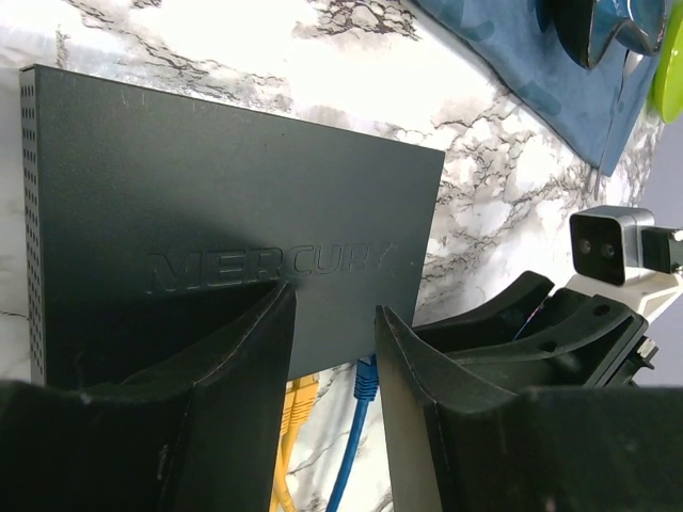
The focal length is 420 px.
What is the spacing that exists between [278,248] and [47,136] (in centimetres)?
7.2

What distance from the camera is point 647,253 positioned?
22.6cm

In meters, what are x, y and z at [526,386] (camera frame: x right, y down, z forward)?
(0.089, 0.062, 0.204)

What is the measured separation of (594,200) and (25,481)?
51.5 centimetres

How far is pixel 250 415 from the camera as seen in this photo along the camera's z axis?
9.5 cm

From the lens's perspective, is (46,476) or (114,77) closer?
(46,476)

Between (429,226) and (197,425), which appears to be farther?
(429,226)

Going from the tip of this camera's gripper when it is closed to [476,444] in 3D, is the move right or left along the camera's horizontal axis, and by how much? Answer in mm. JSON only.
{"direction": "right", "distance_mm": 19}

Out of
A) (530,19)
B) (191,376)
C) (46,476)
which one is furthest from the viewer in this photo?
(530,19)

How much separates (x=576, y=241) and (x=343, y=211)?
0.18m

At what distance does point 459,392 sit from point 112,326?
3.64 inches

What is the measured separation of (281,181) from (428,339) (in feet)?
0.46

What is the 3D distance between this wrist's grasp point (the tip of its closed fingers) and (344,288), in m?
0.03

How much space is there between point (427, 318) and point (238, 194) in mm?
180

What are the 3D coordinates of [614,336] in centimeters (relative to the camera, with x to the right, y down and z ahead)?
(12.8, 3.6, 19.6)

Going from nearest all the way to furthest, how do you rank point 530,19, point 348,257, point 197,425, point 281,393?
point 197,425 → point 281,393 → point 348,257 → point 530,19

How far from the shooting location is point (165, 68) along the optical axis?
0.421 ft

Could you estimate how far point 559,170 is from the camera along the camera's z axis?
14.12 inches

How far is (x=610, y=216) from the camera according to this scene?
0.761 feet

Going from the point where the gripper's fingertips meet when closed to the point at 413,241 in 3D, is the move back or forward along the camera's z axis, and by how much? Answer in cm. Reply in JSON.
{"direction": "forward", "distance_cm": 4.9}

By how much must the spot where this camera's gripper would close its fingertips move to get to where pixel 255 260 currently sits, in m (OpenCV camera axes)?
(-0.023, -0.019, -0.010)

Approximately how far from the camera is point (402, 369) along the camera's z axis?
0.288ft

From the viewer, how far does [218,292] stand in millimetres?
133

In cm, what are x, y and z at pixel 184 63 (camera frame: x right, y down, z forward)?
(-5.1, -6.3, 13.1)

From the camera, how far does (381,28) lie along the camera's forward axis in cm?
18.2

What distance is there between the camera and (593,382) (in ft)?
0.63

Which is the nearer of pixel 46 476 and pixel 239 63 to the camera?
pixel 46 476
